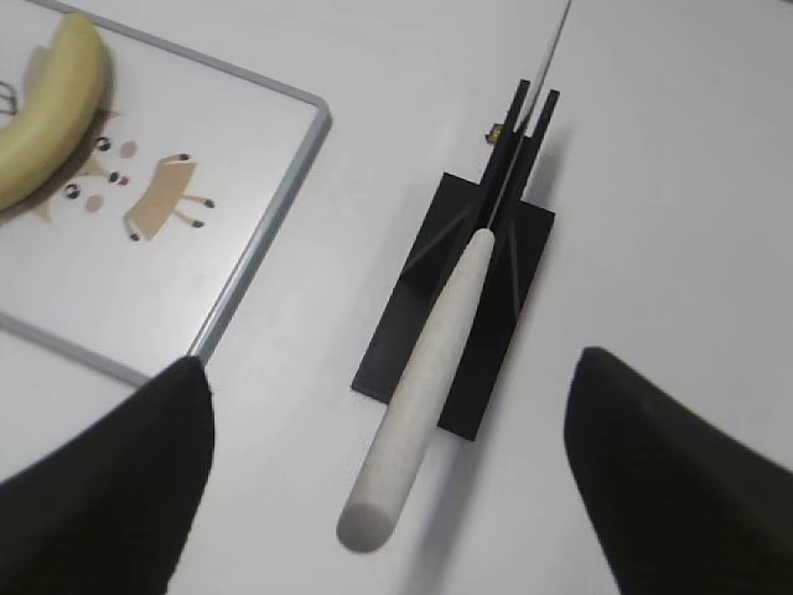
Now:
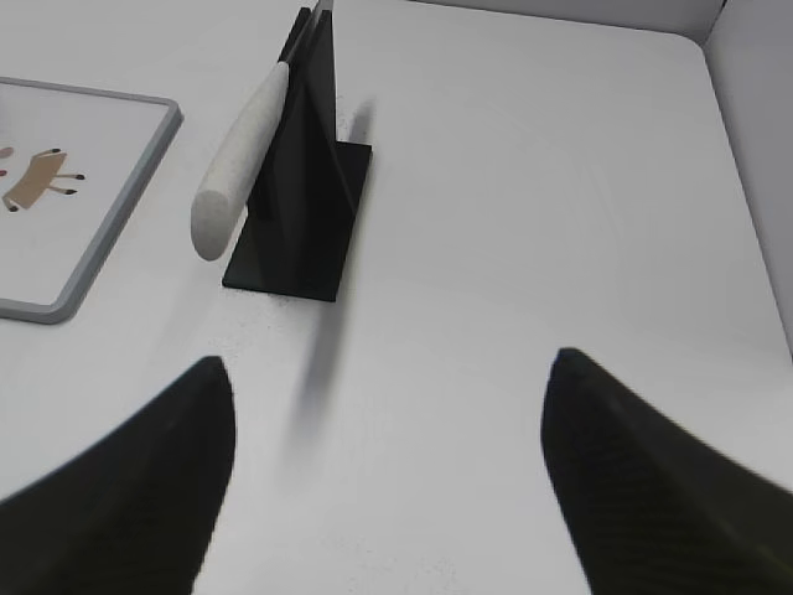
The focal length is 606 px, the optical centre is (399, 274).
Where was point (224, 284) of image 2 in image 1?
[354, 387]
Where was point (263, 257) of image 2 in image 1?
hidden
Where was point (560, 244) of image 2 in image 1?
[768, 413]
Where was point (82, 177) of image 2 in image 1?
[211, 205]
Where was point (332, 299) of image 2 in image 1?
[472, 438]
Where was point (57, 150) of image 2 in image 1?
[185, 157]
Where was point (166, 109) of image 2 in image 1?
[315, 113]
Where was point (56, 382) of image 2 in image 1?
hidden
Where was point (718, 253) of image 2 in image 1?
out of view
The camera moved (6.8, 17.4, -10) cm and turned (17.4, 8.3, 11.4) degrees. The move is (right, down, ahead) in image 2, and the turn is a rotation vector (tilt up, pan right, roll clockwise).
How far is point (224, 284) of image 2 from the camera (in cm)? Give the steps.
In image 1: (354, 387)
Lens distortion: small
Without the rotation = (354, 387) rotated by (-17.4, -8.3, -11.4) degrees = (300, 617)
Disparity in y = 617 - 284 = 333 px
Pixels from centre = 617 - 274 = 343 px
Depth = (focal length × move down - pixels from centre × move ahead) / disparity = (606 × 17.4 - 343 × (-10)) / 333 = (10544.4 - (-3430)) / 333 = 13974.4 / 333 = 42.0 cm
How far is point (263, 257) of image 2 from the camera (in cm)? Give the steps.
In image 1: hidden, so can't triangulate
Depth by eye ≈ 38.2 cm
